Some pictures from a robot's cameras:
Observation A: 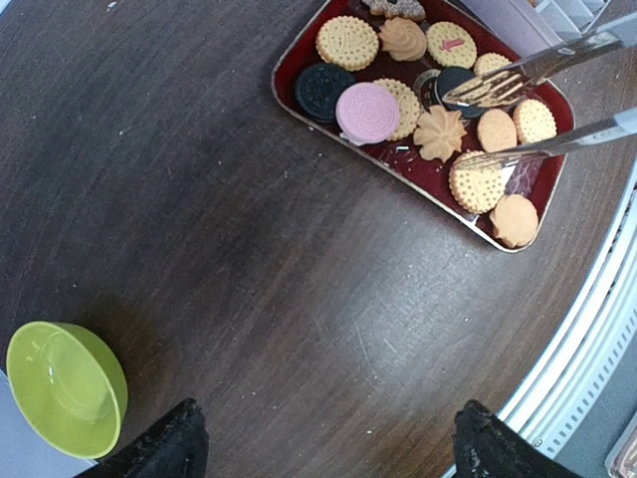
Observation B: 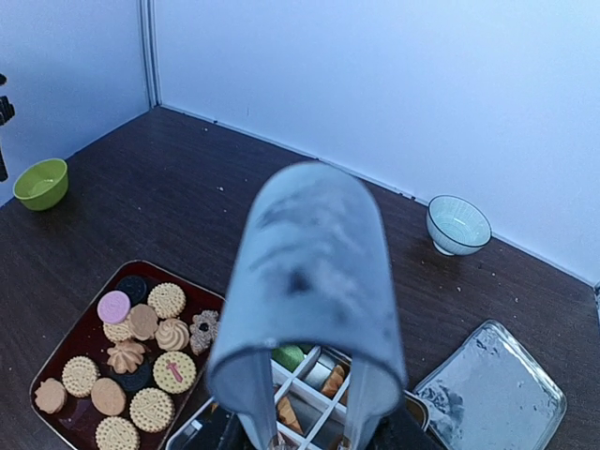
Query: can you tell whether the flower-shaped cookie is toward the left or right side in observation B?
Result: Left.
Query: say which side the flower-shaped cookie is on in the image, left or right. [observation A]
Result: Right.
